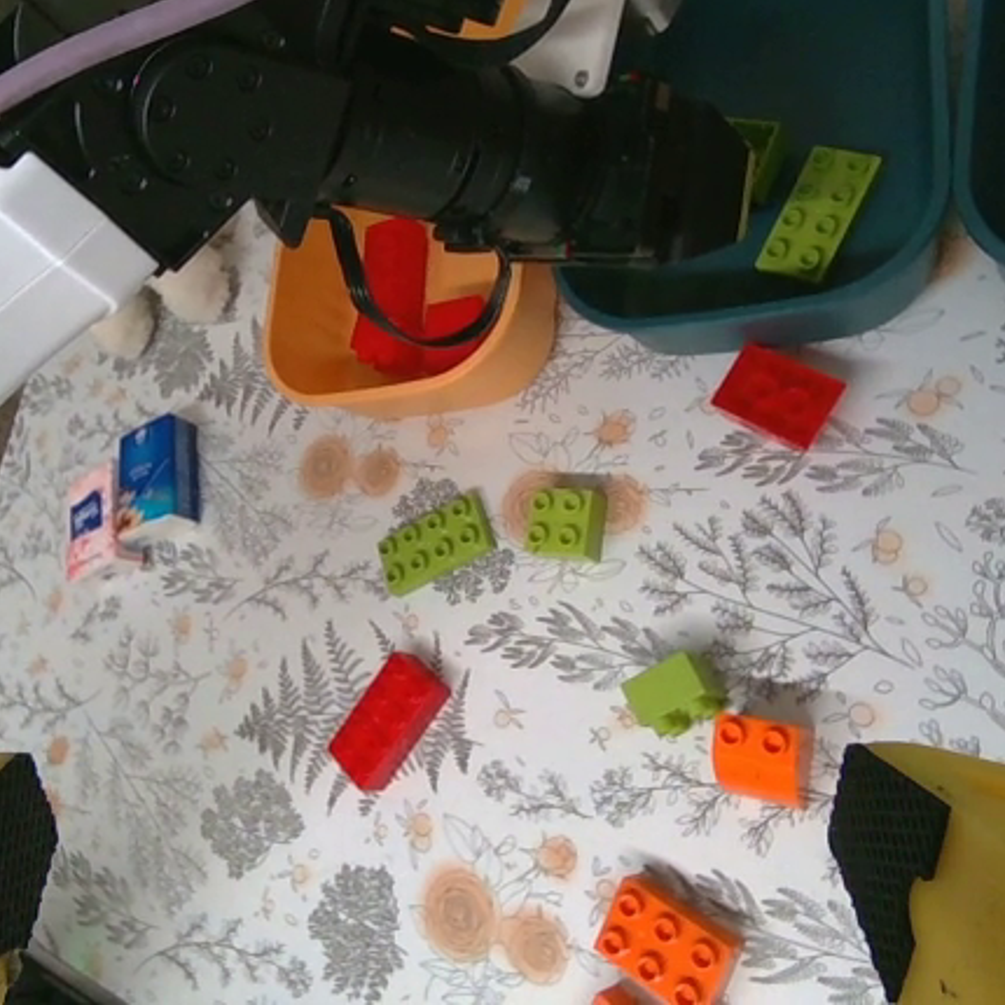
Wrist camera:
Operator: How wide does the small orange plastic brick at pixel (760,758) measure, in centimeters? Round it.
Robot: About 4 centimeters
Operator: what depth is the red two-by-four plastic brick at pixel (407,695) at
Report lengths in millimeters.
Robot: About 447 millimeters
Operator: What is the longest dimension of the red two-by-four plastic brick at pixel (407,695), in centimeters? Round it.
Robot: About 7 centimeters
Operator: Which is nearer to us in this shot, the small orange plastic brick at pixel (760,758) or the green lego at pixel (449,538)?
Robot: The small orange plastic brick
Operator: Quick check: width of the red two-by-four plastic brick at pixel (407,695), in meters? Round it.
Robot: About 0.04 meters
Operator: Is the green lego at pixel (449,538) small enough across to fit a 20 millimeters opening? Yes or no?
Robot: No
